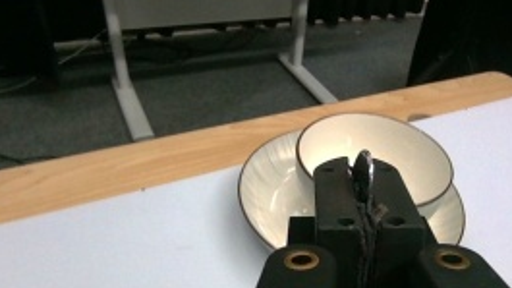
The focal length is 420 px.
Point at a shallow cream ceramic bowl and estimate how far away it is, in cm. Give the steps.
Pixel: (342, 134)
Edges: (300, 138), (453, 172)
Apparent span = √((453 − 300)² + (172 − 138)²) = 157 px
True span ≈ 11.5 cm
Depth = focal length × true span / apparent span = 420 × 11.5 / 157 = 30.8 cm
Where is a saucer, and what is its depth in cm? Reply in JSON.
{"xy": [275, 196], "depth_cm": 35.1}
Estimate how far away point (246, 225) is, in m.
0.34
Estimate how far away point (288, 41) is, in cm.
219.7
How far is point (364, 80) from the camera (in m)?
1.94
